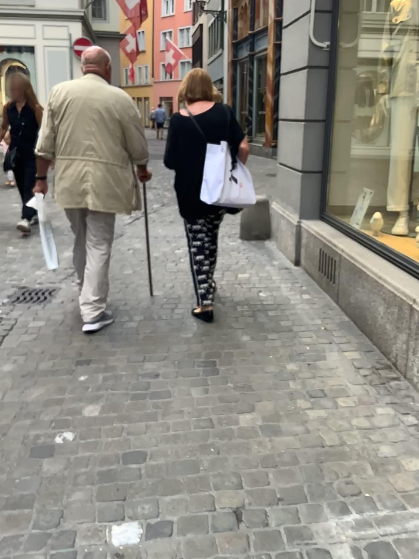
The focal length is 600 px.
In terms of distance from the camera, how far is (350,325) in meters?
3.60

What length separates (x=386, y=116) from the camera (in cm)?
466

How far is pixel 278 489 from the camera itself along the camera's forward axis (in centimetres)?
212

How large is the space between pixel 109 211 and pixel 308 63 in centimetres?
218

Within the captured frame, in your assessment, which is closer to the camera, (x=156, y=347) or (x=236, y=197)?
(x=156, y=347)

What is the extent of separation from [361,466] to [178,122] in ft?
7.59

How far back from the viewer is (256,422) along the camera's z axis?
8.36ft

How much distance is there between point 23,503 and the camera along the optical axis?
211cm

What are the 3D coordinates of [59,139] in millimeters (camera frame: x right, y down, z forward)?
(-881, -822, 3482)

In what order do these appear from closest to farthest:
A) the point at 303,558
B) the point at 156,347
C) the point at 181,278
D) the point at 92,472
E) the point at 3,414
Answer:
the point at 303,558
the point at 92,472
the point at 3,414
the point at 156,347
the point at 181,278

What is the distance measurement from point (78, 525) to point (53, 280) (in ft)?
9.57

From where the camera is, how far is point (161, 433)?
249 centimetres

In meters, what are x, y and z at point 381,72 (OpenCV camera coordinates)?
(1.37, -1.65, 4.63)

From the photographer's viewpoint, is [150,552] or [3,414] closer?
[150,552]

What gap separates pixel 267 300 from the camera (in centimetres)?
406

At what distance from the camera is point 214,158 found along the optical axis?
3.57 meters

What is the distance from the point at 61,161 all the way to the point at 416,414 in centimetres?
237

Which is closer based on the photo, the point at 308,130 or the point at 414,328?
the point at 414,328

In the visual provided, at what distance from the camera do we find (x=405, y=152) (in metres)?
4.07

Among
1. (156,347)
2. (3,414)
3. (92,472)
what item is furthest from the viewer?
(156,347)

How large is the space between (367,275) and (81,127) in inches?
73.2

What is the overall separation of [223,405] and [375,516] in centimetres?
90

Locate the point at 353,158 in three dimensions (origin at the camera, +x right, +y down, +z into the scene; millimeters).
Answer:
(1156, -971, 4711)
